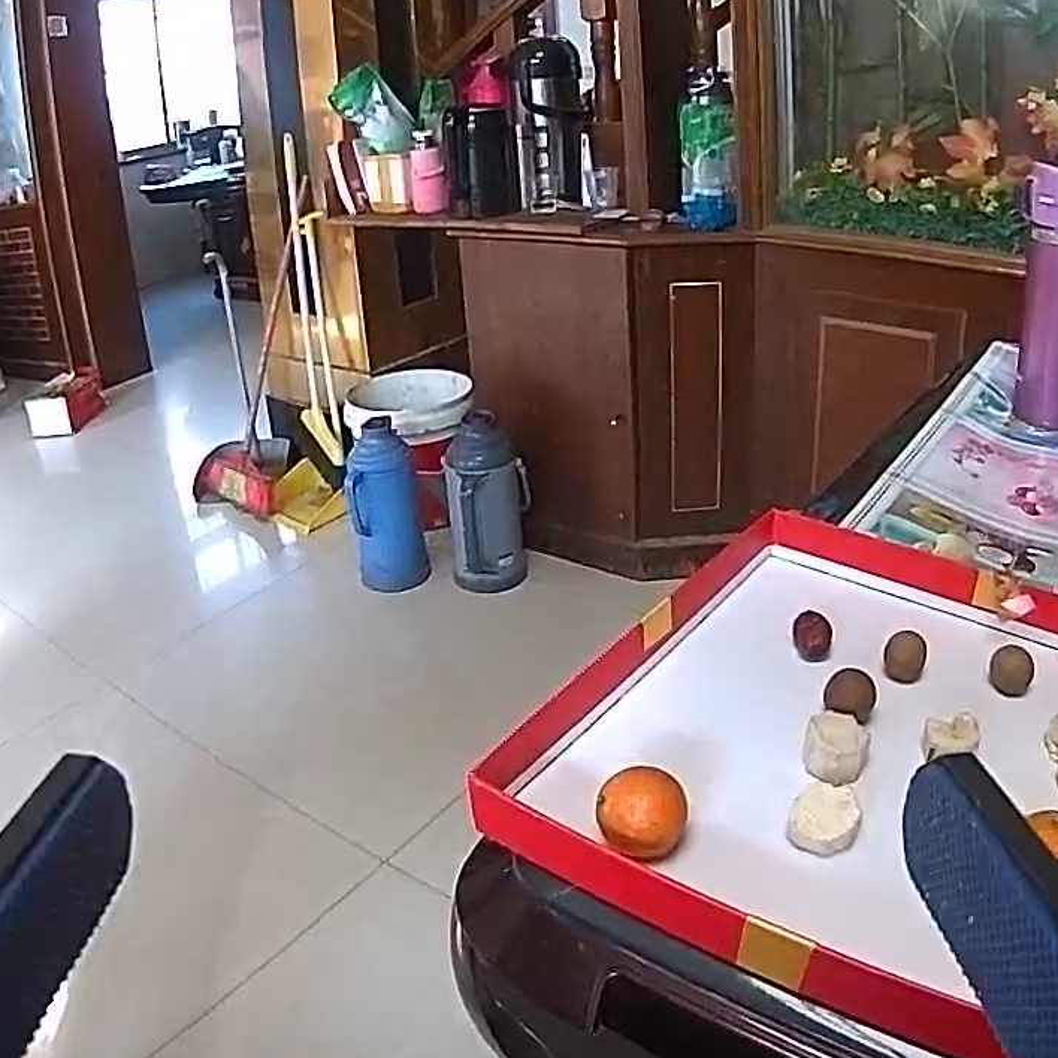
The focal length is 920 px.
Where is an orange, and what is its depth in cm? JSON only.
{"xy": [643, 809], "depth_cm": 31.2}
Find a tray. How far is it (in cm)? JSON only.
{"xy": [701, 694], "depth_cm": 40.7}
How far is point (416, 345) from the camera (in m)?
2.38
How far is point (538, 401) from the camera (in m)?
1.92
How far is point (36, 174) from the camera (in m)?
3.24
